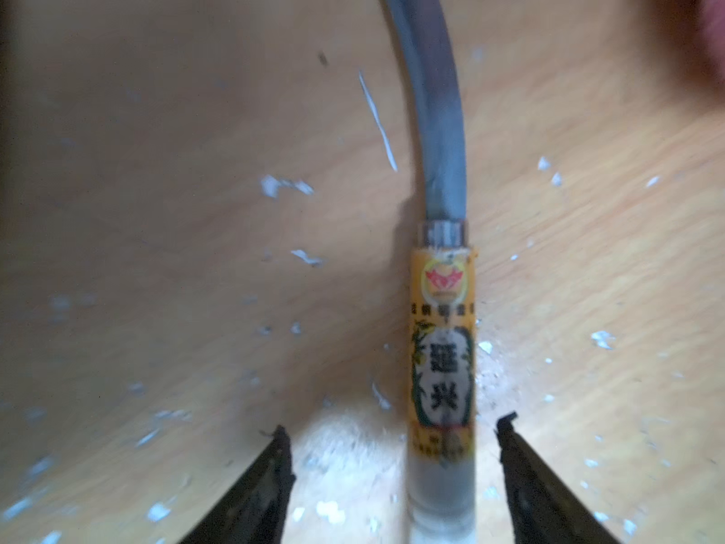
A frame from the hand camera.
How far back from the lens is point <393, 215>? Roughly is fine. Approx. 106 millimeters.
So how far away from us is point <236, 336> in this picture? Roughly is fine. Approx. 110 millimeters.
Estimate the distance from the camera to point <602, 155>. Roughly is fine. Approx. 104 millimeters.
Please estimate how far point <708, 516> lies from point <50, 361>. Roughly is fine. Approx. 262 millimeters.
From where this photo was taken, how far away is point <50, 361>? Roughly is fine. Approx. 111 millimeters.
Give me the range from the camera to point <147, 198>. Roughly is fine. Approx. 106 millimeters.
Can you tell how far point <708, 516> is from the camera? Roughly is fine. Approx. 116 millimeters.
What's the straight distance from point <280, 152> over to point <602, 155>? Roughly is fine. Approx. 114 millimeters.
